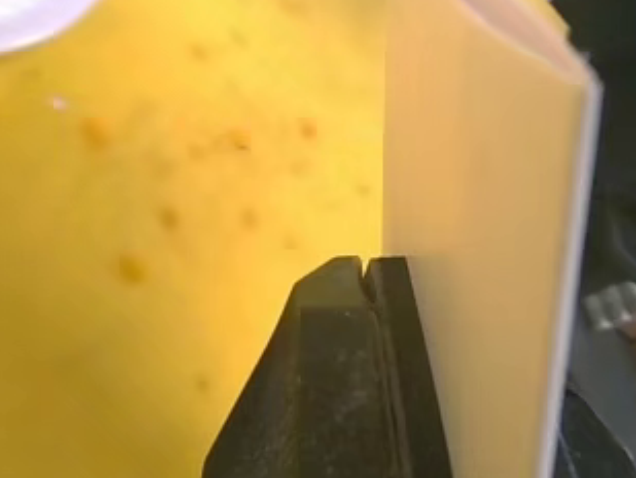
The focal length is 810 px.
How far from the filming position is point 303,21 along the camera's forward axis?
0.712 ft

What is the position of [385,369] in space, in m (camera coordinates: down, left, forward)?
(0.011, -0.005, 0.066)

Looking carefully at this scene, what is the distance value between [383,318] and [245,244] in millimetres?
95

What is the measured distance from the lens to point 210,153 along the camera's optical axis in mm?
167

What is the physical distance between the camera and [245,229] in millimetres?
166

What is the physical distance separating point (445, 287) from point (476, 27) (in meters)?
0.019

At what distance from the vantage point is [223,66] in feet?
0.601

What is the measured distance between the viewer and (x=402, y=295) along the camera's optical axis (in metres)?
0.073

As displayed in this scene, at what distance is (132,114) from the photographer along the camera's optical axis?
154 mm

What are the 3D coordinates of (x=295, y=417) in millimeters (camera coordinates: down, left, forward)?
(14, 2, 63)

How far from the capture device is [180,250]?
5.85 inches

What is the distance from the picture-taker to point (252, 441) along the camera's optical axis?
0.210 ft

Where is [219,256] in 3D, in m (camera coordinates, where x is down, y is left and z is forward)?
(0.003, 0.019, 0.156)

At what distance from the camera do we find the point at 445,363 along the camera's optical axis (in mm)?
62
